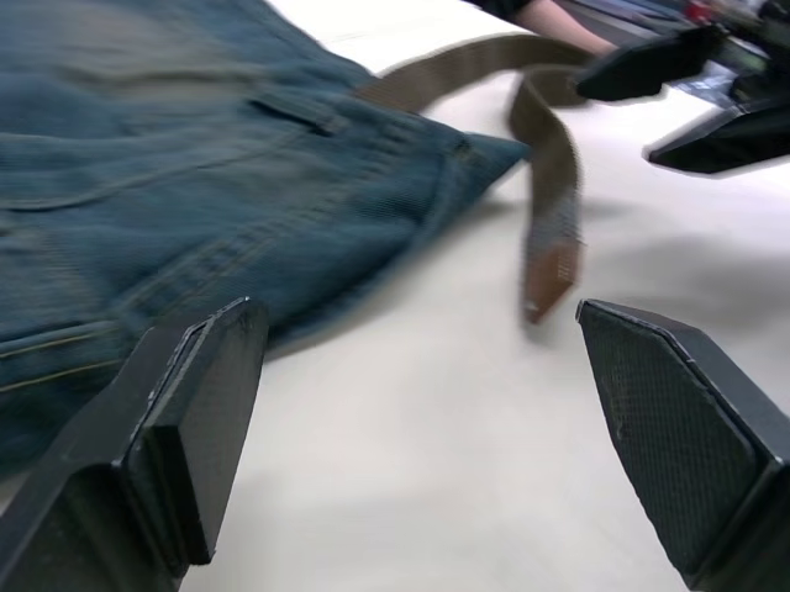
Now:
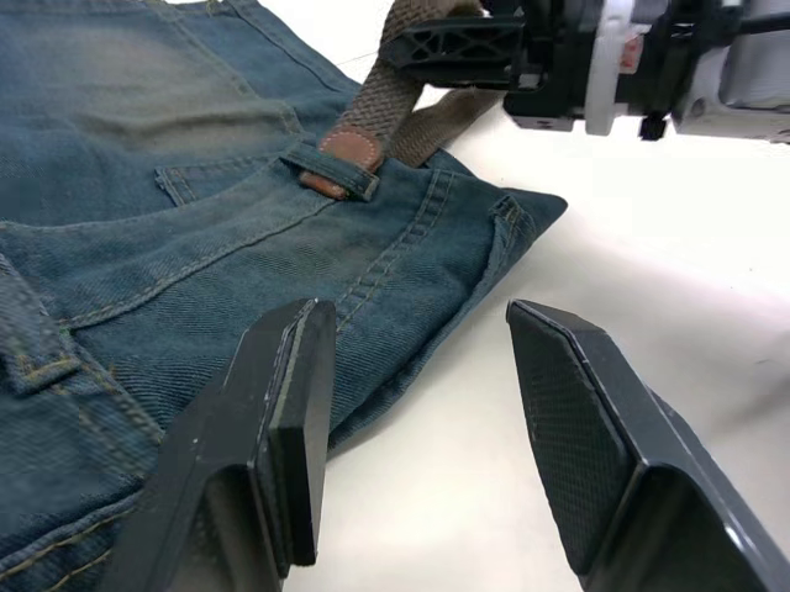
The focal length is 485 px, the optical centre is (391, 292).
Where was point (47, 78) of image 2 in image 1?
[28, 35]
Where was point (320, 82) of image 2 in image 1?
[299, 54]
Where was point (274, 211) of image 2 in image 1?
[234, 146]
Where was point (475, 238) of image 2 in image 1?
[429, 176]
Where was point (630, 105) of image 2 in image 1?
moved
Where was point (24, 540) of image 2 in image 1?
out of view
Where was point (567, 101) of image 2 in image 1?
moved
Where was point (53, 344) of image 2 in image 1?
out of view
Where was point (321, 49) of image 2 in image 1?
[304, 30]
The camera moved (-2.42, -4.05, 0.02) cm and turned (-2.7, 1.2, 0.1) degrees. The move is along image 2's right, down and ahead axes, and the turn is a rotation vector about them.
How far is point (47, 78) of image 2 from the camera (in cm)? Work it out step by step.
Same point in image 1: (28, 35)
Lens distortion: small
Corrected for the turn = (28, 35) rotated by (2.7, -1.2, -0.1) degrees = (1, 1)
Shift in y = 1 - 78 = -77 px
Pixels from centre = 1 - 292 = -291 px
Depth = (focal length * move down - pixels from centre * move ahead) / shift = (485 * (-4.05) - (-291) * 0.02) / (-77) = (-1964.25 - (-5.82)) / (-77) = -1958.43 / (-77) = 25.4 cm
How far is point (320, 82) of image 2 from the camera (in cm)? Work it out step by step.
Same point in image 1: (299, 54)
Lens distortion: small
Corrected for the turn = (299, 54) rotated by (2.7, -1.2, -0.1) degrees = (286, 24)
Shift in y = 24 - 82 = -58 px
Pixels from centre = 24 - 292 = -268 px
Depth = (focal length * move down - pixels from centre * move ahead) / shift = (485 * (-4.05) - (-268) * 0.02) / (-58) = (-1964.25 - (-5.36)) / (-58) = -1958.89 / (-58) = 33.8 cm
